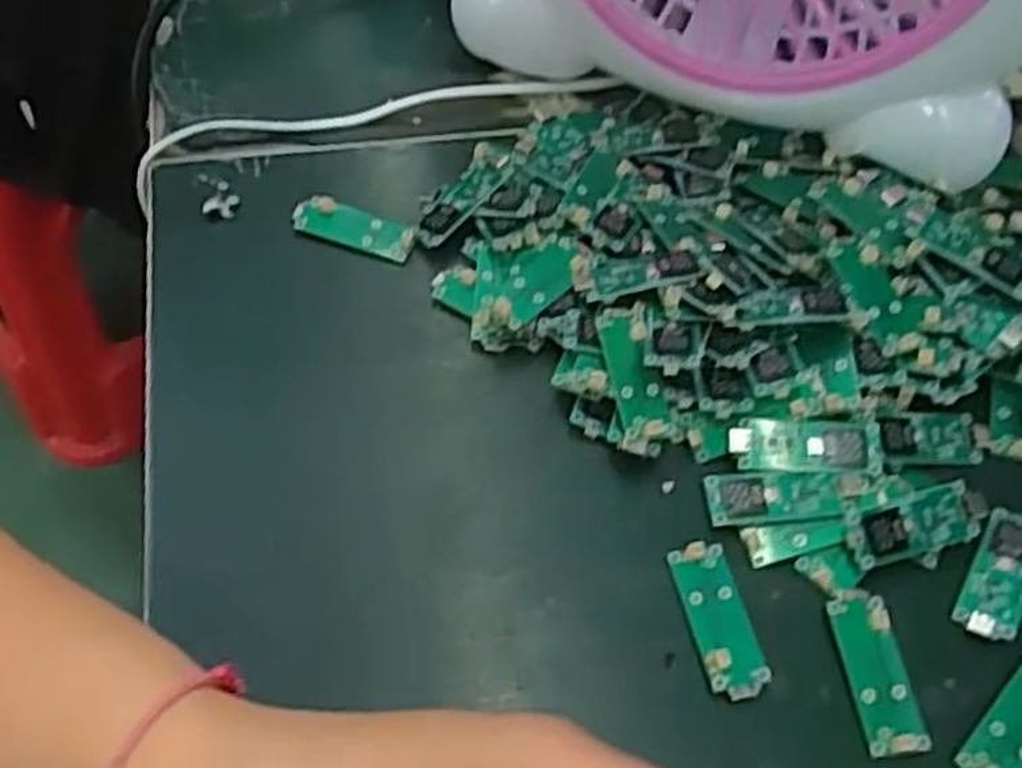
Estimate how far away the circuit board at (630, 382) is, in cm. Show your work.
Edge pixels: (614, 308), (652, 439)
Real span ≈ 4.8 cm
Span in pixels = √((652 − 614)² + (439 − 308)²) = 136 px
Focal length ≈ 970 px
Distance = focal length × real span ÷ span in pixels = 970 × 4.8 ÷ 136 = 34.2 cm
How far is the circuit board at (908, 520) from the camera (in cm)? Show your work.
Edge pixels: (847, 547), (986, 504)
Real span ≈ 4.8 cm
Span in pixels = √((986 − 847)² + (547 − 504)²) = 145 px
Distance = focal length × real span ÷ span in pixels = 970 × 4.8 ÷ 145 = 32.1 cm
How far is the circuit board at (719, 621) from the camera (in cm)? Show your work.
Edge pixels: (688, 545), (747, 699)
Real span ≈ 5.3 cm
Span in pixels = √((747 − 688)² + (699 − 545)²) = 165 px
Distance = focal length × real span ÷ span in pixels = 970 × 5.3 ÷ 165 = 31.2 cm
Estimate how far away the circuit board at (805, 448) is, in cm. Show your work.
Edge pixels: (728, 444), (881, 446)
Real span ≈ 5.3 cm
Span in pixels = √((881 − 728)² + (446 − 444)²) = 153 px
Distance = focal length × real span ÷ span in pixels = 970 × 5.3 ÷ 153 = 33.6 cm
